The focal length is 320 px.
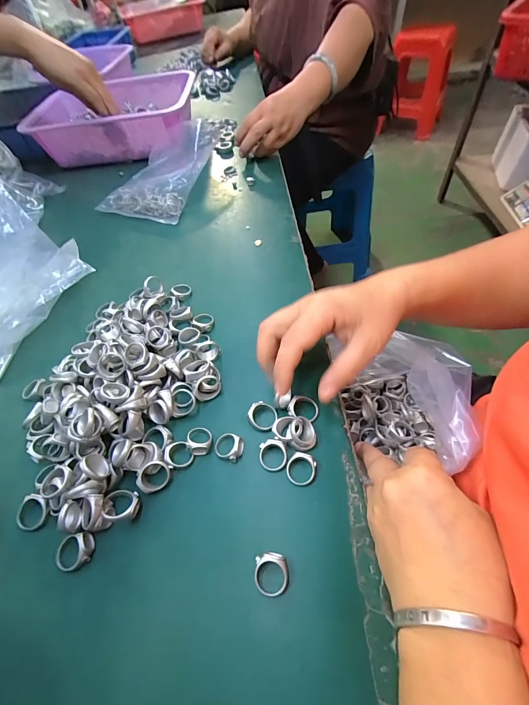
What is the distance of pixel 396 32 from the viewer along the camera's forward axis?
1.557m

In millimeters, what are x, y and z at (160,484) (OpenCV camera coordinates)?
(-83, 106, 257)

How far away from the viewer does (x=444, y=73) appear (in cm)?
162.8

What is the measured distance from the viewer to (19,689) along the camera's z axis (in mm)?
189

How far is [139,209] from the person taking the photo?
1.666 feet

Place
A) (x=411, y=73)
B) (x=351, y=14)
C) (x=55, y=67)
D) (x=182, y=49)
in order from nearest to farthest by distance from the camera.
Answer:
1. (x=55, y=67)
2. (x=351, y=14)
3. (x=182, y=49)
4. (x=411, y=73)

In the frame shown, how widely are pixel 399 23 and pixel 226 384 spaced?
207.6cm

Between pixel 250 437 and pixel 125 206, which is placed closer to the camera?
pixel 250 437

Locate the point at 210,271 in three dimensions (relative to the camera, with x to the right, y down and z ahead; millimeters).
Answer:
(-68, -101, 408)

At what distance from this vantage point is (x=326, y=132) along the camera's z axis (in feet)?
3.009

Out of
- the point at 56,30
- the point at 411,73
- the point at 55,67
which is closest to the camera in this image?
the point at 55,67

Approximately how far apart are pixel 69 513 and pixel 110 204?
0.471m

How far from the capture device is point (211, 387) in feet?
0.973

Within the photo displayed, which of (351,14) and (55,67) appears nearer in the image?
(55,67)

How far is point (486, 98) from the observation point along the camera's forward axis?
1.783 meters

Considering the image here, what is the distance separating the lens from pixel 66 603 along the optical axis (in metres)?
0.214

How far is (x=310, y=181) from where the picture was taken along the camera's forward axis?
3.283ft

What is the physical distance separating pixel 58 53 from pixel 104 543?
0.686 metres

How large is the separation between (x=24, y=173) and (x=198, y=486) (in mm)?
634

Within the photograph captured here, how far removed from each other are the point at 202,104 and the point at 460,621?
3.239 ft

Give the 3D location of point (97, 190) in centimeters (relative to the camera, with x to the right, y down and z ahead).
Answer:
(-31.0, -30.0, 60.2)

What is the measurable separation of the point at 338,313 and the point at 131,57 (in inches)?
46.07

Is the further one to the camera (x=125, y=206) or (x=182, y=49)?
(x=182, y=49)
